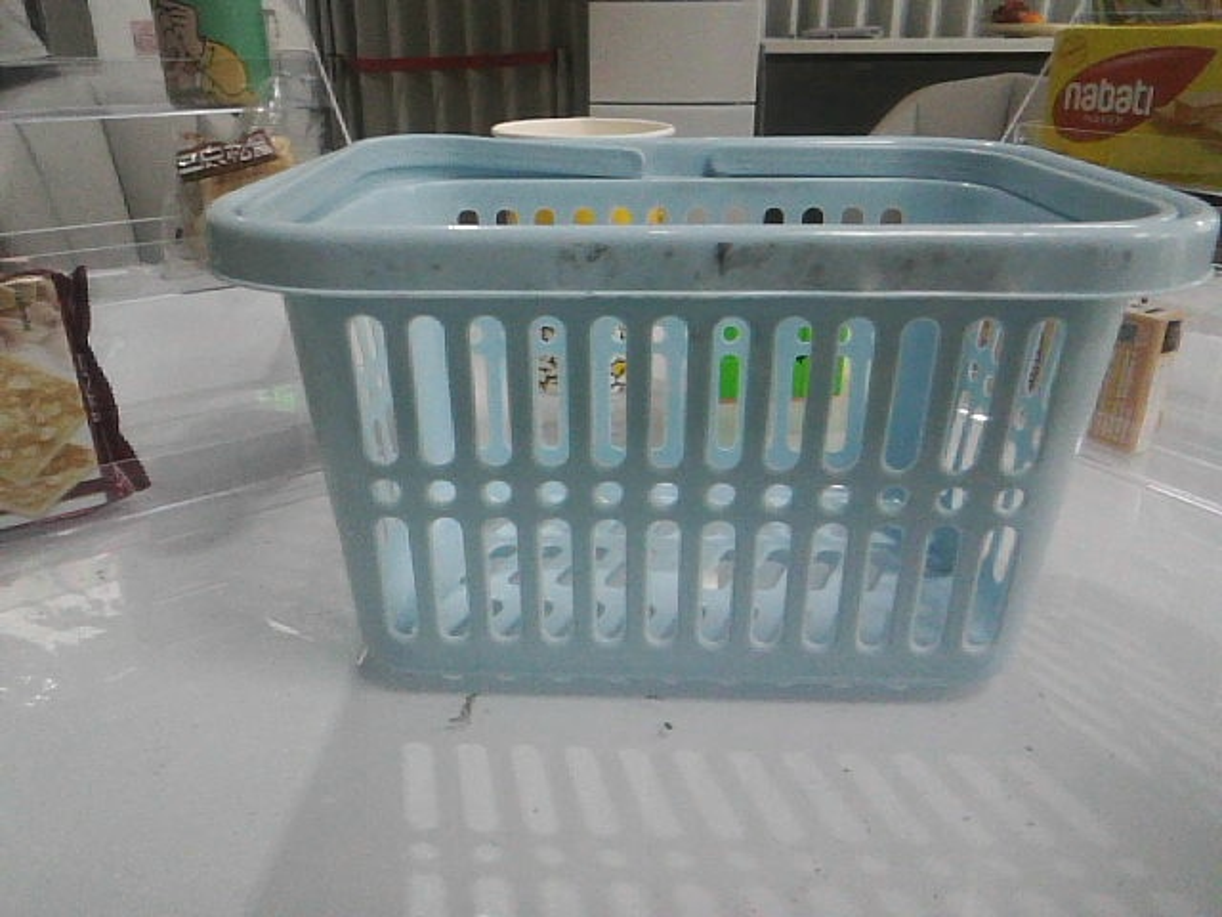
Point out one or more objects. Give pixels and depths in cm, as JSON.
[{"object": "bagged bread in clear wrapper", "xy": [210, 165], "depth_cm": 54.4}, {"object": "green cartoon snack box", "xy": [212, 54], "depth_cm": 58.6}, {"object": "yellow nabati wafer box", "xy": [1144, 100], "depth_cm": 58.7}, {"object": "white paper cup", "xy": [573, 127], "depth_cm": 68.1}, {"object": "brown cracker snack bag", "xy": [63, 442], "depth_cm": 47.1}, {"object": "beige small carton box", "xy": [1154, 331], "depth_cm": 52.2}]
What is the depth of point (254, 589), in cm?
43.3
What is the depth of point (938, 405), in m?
0.30
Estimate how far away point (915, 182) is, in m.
0.46
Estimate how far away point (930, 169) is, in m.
0.46
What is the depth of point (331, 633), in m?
0.40
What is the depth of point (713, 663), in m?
0.35
